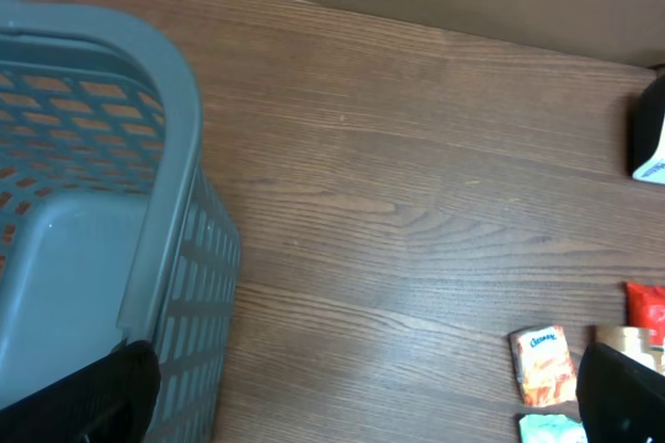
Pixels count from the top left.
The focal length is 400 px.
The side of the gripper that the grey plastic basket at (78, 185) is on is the left.
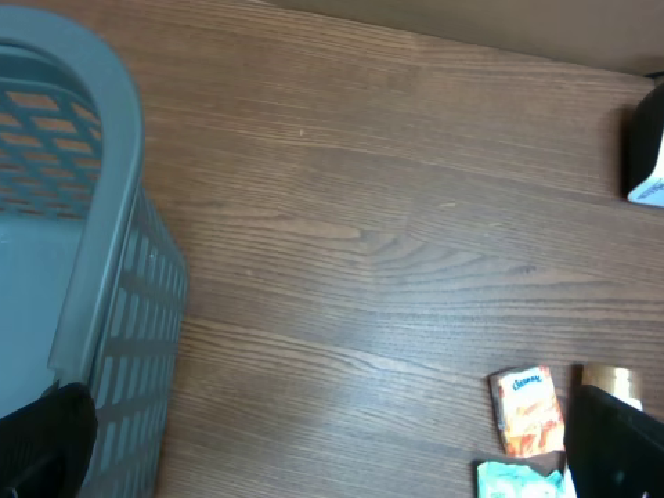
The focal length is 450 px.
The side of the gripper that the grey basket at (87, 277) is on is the left.
